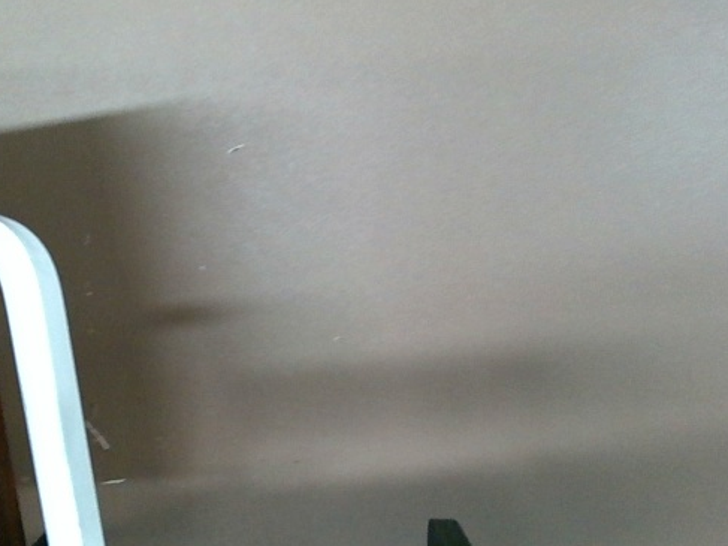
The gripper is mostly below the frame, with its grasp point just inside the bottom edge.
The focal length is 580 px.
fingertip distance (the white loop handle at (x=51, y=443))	6.9 cm
